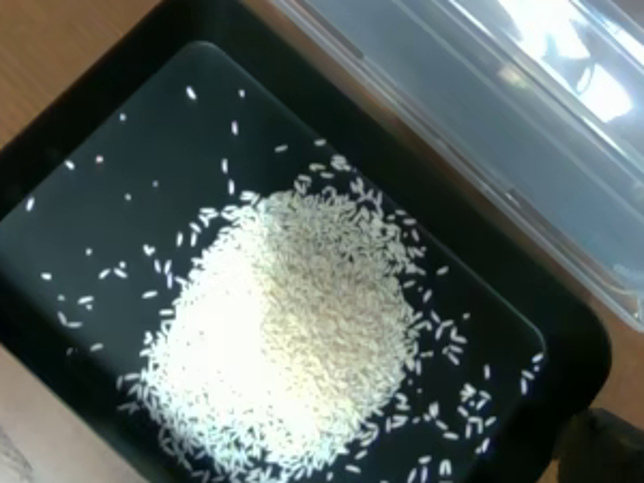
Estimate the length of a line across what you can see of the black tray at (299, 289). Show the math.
Actual size ≈ 20.1 cm
Edges: (136, 466), (420, 158)
Apparent size = √((420 − 136)² + (466 − 158)²) = 419 px
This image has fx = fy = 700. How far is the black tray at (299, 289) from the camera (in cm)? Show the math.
Distance from the camera = focal length × actual size ÷ apparent size = 700 × 20.1 ÷ 419 = 33.6 cm
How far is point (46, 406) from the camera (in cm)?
32.1
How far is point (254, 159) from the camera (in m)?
0.358
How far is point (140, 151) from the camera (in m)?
0.352
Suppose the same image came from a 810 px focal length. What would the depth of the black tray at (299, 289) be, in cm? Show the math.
Distance from the camera = focal length × actual size ÷ apparent size = 810 × 20.1 ÷ 419 = 38.9 cm
